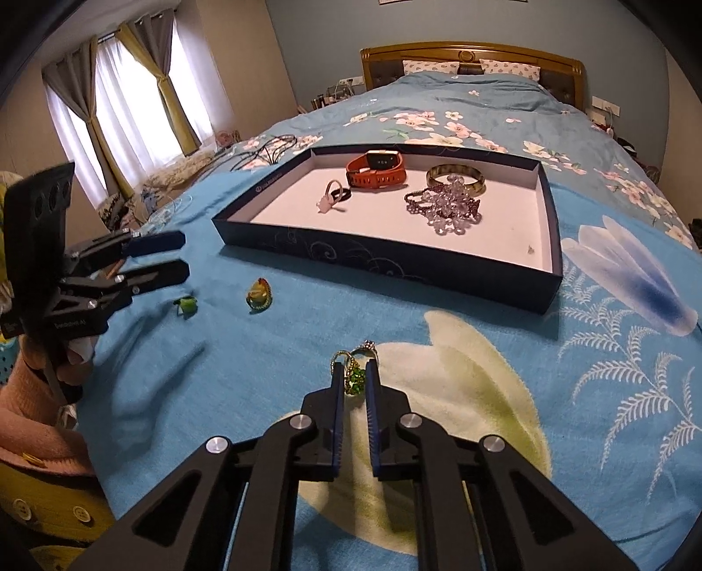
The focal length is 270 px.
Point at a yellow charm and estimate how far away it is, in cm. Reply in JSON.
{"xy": [259, 298], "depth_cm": 18.4}
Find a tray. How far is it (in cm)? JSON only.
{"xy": [513, 244], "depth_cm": 17.5}
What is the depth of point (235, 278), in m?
0.217
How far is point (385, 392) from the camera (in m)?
0.097
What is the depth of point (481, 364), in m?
0.125
